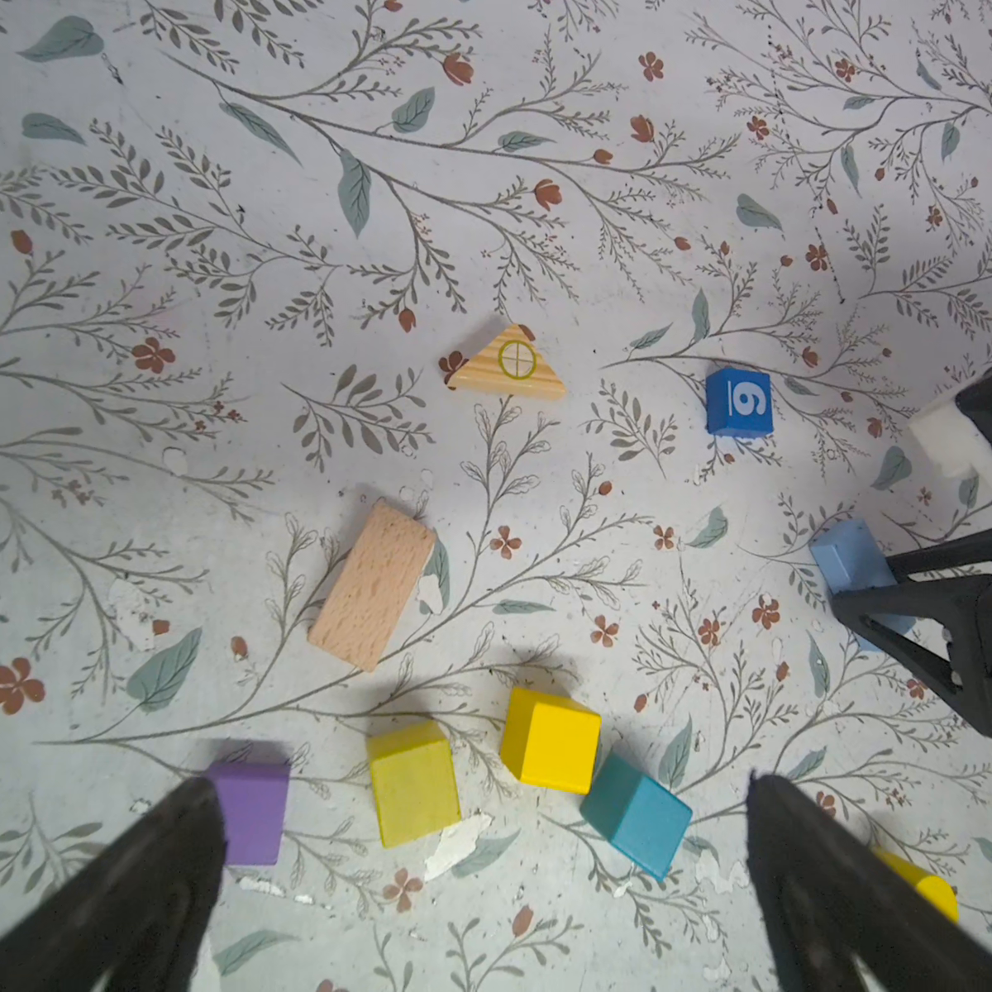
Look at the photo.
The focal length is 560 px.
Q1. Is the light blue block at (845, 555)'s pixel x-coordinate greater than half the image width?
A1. yes

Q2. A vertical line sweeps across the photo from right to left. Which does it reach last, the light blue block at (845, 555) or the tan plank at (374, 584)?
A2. the tan plank

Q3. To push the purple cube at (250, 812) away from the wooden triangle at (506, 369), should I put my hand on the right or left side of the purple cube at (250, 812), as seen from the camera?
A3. right

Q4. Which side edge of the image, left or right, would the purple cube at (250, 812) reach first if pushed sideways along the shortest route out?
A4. left

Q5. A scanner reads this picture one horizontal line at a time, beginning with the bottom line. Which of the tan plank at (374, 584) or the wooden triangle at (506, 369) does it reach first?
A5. the tan plank

